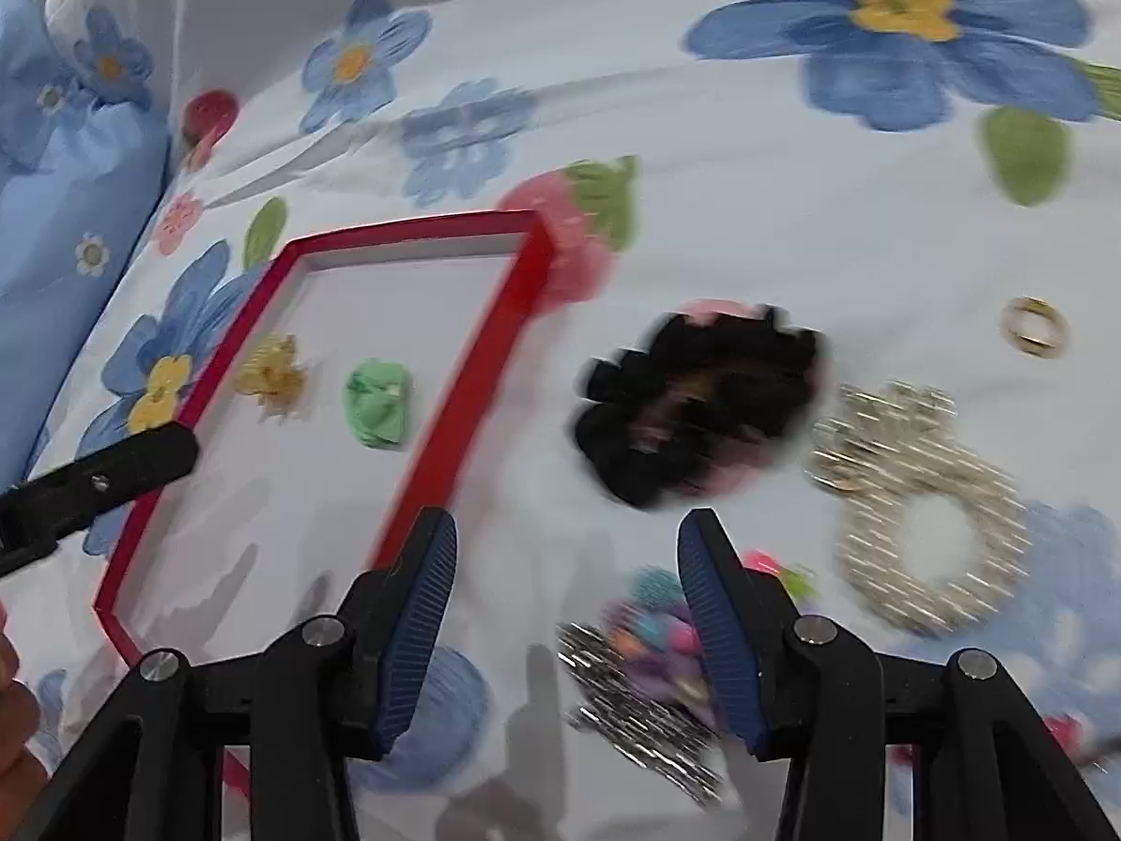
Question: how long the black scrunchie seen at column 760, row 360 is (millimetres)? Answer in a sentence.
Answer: The length of the black scrunchie seen at column 760, row 360 is about 88 millimetres.

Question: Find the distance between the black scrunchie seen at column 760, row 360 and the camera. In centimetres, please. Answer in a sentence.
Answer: The black scrunchie seen at column 760, row 360 has a depth from the camera of 18.2 centimetres.

